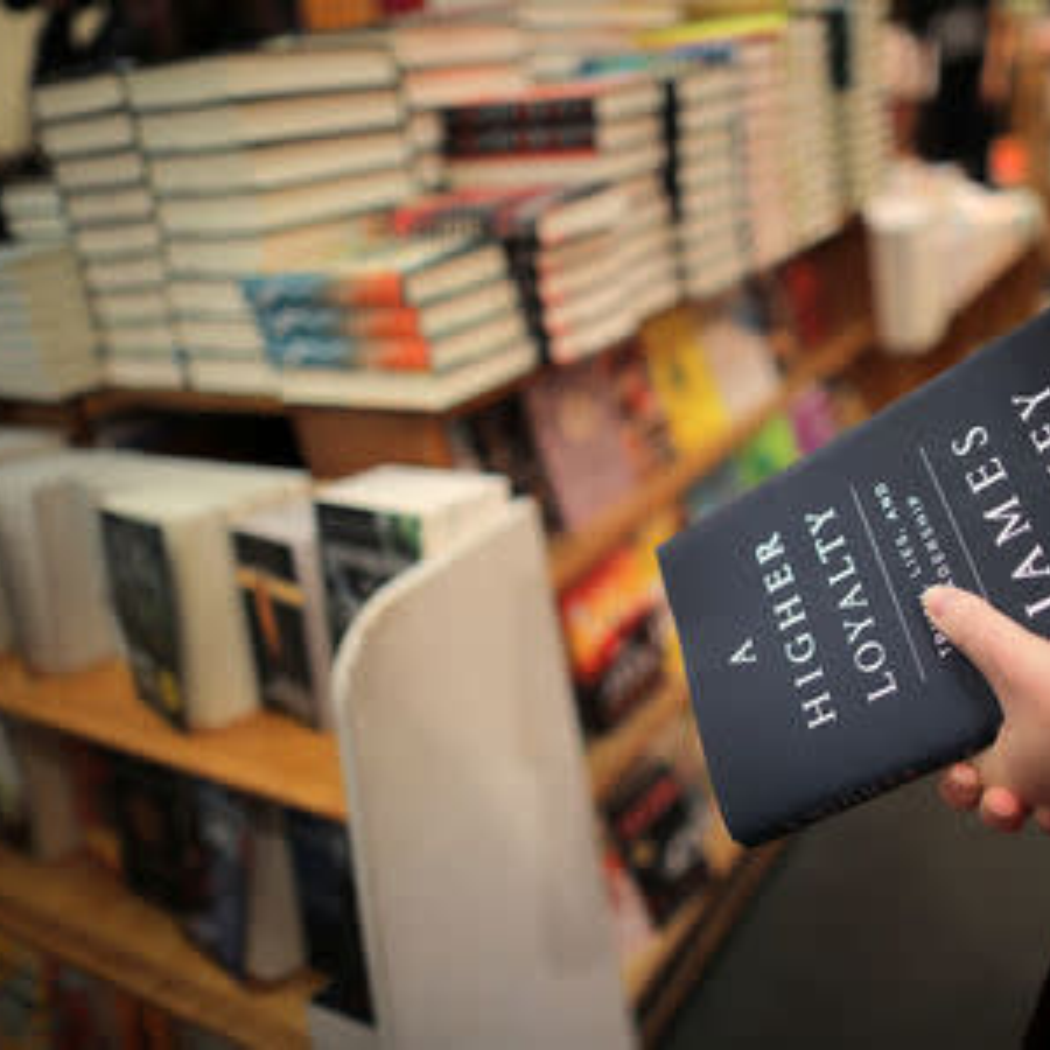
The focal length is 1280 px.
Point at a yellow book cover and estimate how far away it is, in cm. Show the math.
Location: (684, 379)
Edge pixels: (666, 313), (701, 446)
Apparent span = √((701 − 666)² + (446 − 313)²) = 138 px
Real span ≈ 13.9 cm
Distance = focal length × real span ÷ apparent span = 1280 × 13.9 ÷ 138 = 128.9 cm
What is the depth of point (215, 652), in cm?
94.3
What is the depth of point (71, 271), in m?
1.08
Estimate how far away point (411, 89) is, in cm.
99.8
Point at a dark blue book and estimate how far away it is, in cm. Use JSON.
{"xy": [925, 519], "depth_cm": 56.5}
